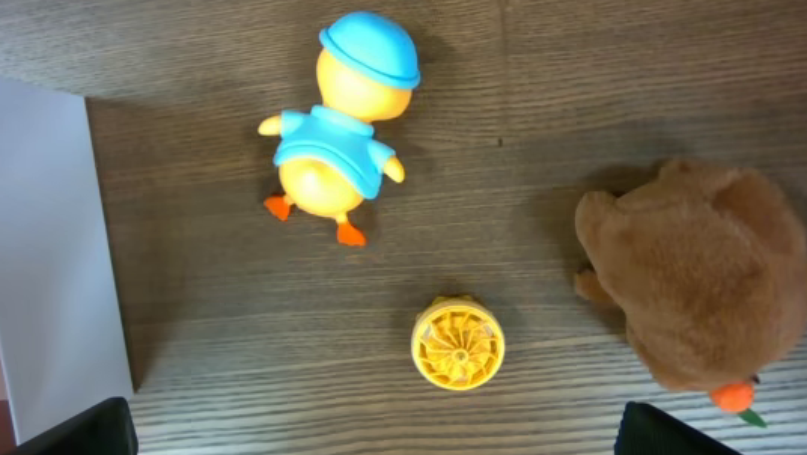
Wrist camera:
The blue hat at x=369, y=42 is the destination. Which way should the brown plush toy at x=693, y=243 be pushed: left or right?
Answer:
Left
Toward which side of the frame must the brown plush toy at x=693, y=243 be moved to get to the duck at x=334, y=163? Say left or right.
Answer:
Left
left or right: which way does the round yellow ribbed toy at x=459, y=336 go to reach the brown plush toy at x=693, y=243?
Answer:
Right
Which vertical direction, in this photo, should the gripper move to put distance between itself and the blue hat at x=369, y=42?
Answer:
Down
